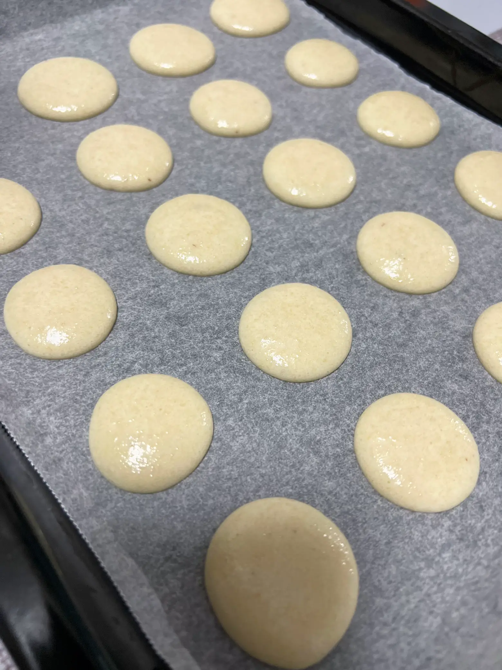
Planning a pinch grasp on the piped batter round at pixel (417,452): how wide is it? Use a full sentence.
A gripper closing on the piped batter round at pixel (417,452) needs an opening of about 4.0 centimeters.
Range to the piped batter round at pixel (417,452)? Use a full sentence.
Looking through the camera, the piped batter round at pixel (417,452) is about 22.8 centimeters away.
